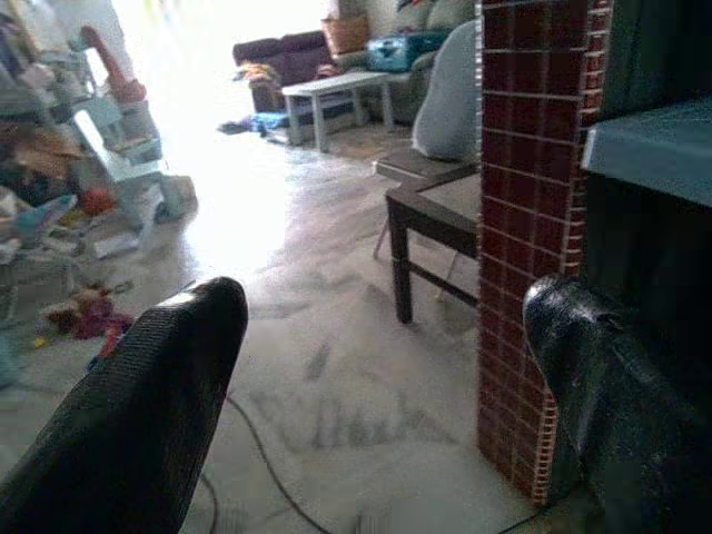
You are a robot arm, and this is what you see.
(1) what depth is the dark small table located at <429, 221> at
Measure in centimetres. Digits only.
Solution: 100.9
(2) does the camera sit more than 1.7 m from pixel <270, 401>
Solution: No
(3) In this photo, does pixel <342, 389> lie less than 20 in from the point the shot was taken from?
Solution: No
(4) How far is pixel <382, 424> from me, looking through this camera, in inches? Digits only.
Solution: 40.2
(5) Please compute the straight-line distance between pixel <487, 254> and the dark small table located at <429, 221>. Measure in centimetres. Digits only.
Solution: 33.9
